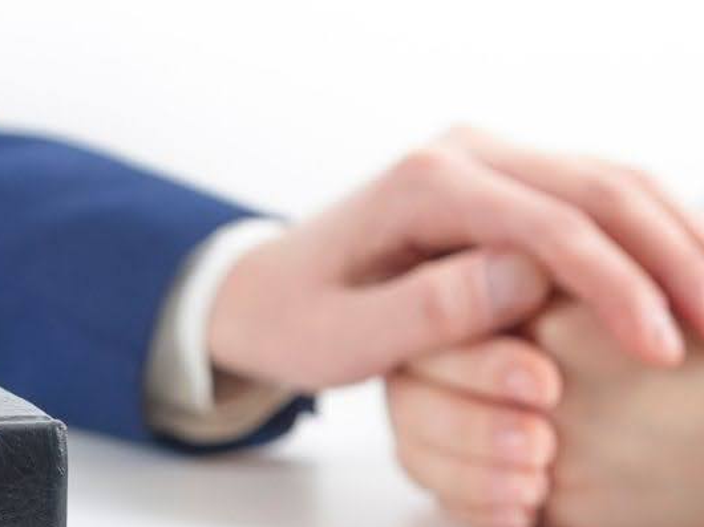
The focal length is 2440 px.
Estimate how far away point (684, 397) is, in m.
0.687
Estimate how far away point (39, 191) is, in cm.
82.5
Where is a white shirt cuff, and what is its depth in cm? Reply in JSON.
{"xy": [189, 349], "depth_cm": 78.5}
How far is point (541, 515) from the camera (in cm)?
70.7
